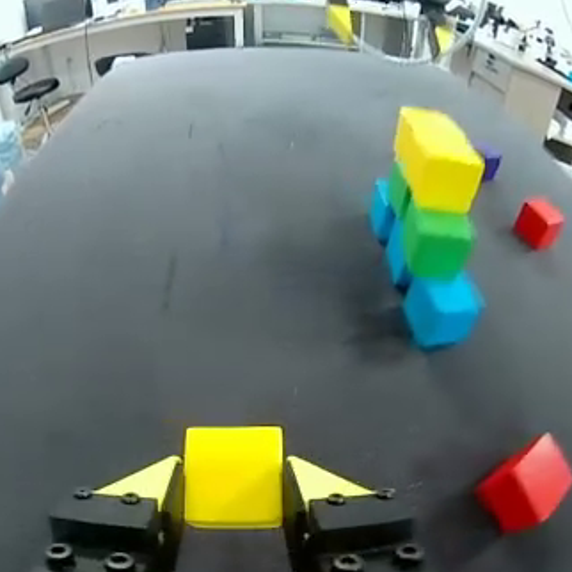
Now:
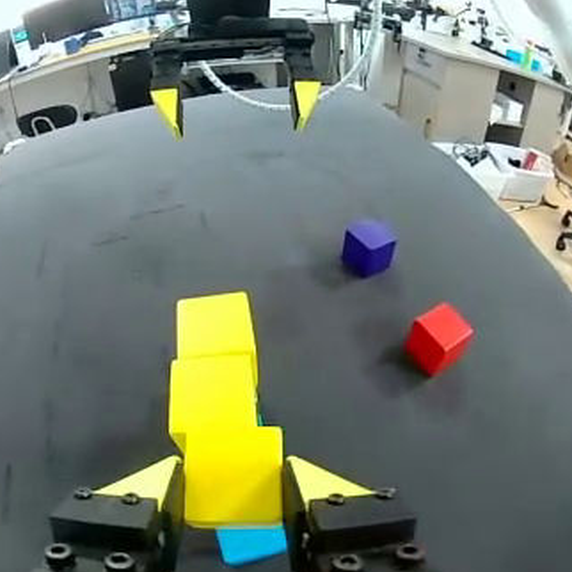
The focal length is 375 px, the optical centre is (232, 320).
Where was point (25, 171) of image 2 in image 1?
[146, 76]
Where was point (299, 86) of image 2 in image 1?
[438, 32]
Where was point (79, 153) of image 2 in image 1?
[202, 69]
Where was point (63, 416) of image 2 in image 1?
[237, 223]
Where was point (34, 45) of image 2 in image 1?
out of view
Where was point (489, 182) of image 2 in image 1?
hidden
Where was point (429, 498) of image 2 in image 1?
[549, 326]
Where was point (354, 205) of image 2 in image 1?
hidden
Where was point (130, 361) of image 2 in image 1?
[301, 193]
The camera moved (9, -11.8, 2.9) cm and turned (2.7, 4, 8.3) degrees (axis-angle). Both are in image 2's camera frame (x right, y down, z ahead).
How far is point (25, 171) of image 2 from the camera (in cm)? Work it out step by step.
Match in image 1: (146, 76)
Lens distortion: too large to triangulate
Estimated depth ~ 48.3 cm
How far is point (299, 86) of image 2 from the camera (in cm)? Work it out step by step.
Match in image 1: (438, 32)
Lens distortion: too large to triangulate
Estimated depth ~ 23.5 cm
